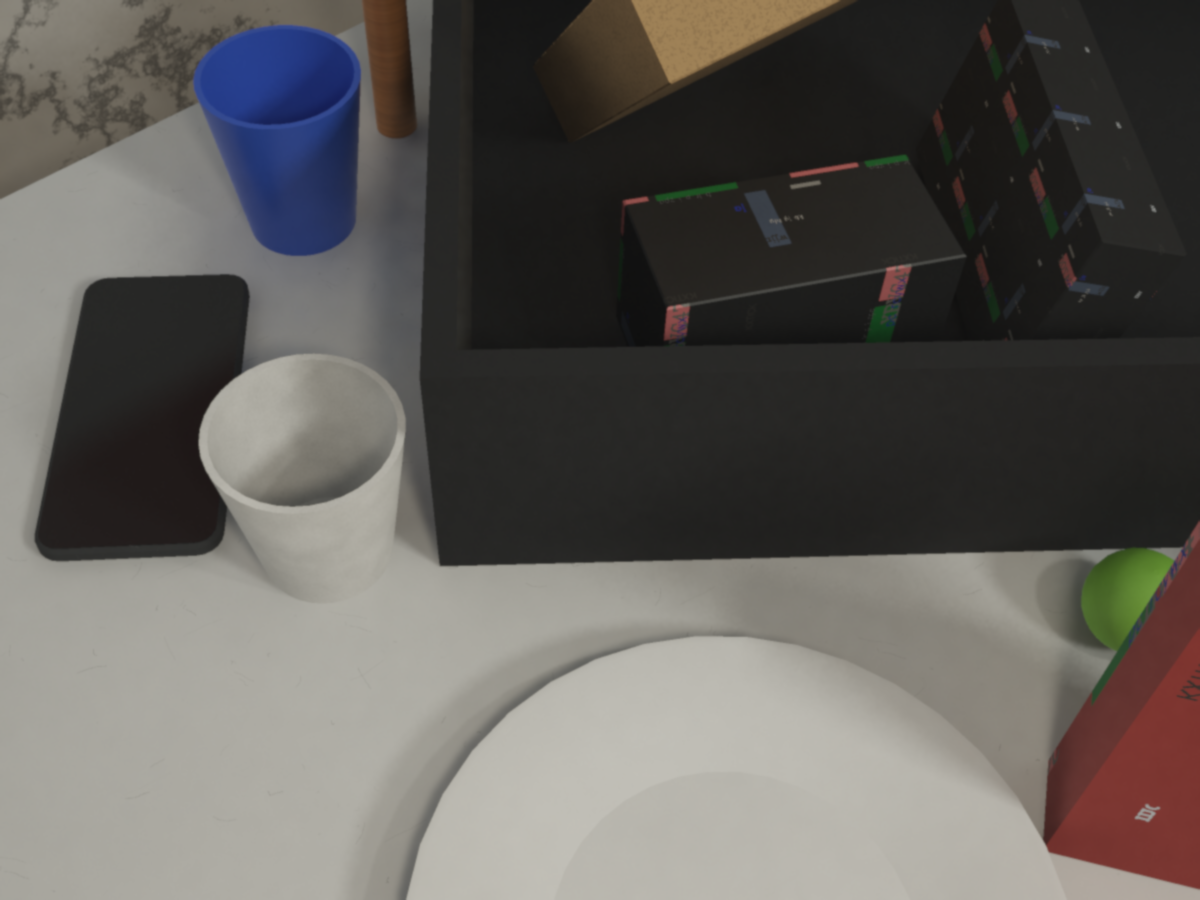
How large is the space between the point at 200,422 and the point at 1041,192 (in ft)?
1.24

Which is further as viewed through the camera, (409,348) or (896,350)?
(409,348)

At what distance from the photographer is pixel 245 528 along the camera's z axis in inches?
21.18

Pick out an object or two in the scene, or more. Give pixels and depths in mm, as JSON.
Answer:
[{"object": "cup", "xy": [309, 459], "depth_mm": 590}, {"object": "phone", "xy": [142, 419], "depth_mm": 624}]

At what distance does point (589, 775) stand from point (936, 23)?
51.3 cm

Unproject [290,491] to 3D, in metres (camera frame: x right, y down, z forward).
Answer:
(-0.129, 0.017, 0.596)

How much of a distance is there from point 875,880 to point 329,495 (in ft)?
0.88

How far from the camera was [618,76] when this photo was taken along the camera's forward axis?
0.59 m

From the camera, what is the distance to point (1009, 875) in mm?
502

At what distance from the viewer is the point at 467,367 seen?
1.644 feet

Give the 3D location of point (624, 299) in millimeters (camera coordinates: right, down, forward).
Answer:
(11, -69, 652)

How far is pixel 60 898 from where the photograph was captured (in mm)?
503

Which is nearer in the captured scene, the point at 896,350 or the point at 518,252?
the point at 896,350

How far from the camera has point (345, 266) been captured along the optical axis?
697mm

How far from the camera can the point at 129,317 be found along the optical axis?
66.1cm

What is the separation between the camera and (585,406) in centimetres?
51.4

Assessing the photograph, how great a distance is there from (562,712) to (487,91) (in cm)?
38.4

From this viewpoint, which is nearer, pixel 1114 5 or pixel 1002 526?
pixel 1002 526
